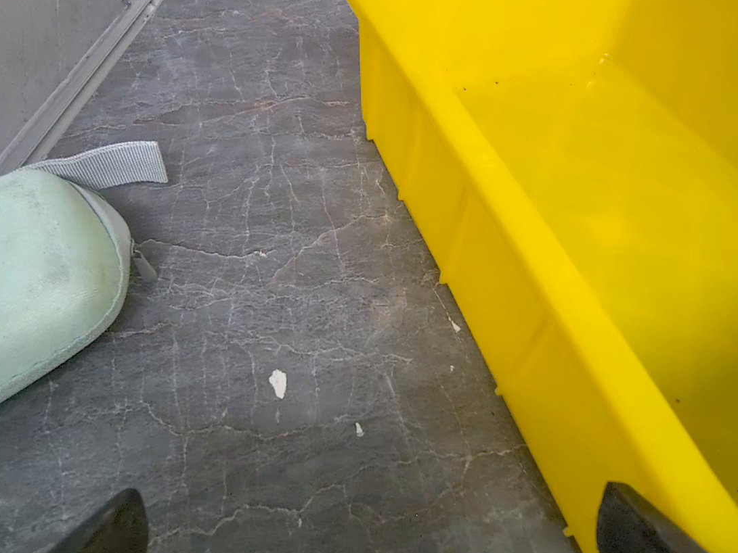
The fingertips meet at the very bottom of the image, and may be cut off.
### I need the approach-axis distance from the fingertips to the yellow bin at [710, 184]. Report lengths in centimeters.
14.9

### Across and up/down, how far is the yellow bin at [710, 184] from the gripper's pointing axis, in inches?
right by 6.5; up by 0.9

